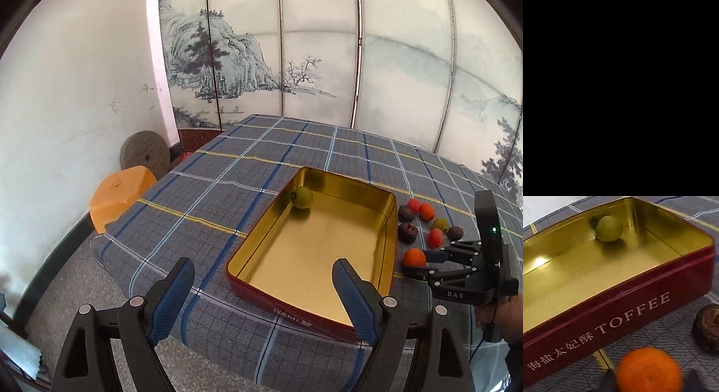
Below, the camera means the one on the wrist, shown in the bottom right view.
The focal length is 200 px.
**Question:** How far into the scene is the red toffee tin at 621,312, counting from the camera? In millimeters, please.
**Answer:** 137 millimeters

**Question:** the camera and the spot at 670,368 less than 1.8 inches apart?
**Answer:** no

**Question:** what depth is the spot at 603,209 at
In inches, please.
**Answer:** 10.2 inches

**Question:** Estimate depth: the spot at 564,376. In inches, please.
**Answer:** 5.5 inches

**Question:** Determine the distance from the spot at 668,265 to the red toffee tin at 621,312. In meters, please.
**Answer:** 0.046 meters

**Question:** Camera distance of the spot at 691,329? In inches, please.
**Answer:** 5.6 inches

